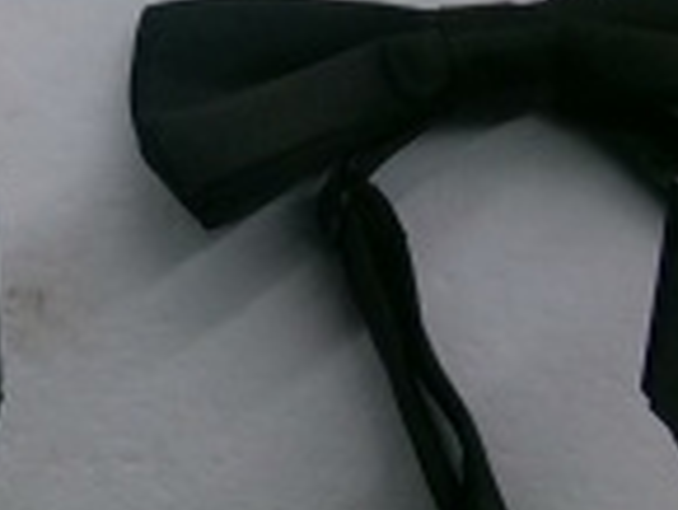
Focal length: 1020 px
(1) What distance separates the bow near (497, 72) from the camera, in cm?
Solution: 14.7 cm.
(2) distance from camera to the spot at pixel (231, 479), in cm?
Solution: 14.3 cm.
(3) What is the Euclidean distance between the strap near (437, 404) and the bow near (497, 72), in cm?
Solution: 4.8 cm.
